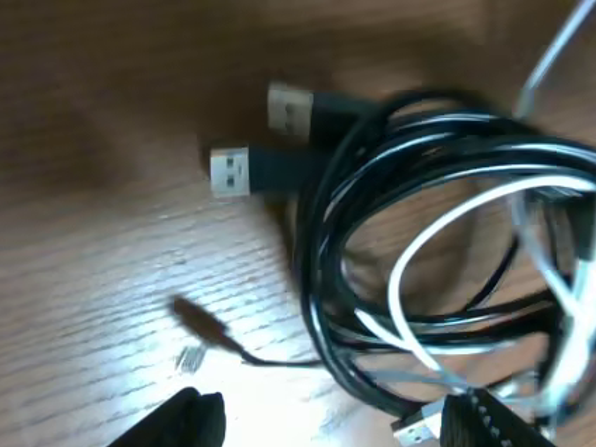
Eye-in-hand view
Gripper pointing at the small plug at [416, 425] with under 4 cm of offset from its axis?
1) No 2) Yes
1) No
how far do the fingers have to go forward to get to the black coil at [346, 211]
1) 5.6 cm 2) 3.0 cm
1) 5.6 cm
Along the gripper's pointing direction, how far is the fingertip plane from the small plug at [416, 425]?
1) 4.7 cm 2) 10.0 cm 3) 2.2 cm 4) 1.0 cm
1) 4.7 cm
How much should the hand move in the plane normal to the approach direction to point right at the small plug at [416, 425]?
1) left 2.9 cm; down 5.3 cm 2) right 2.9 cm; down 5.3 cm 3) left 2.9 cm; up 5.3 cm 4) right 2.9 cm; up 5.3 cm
2) right 2.9 cm; down 5.3 cm
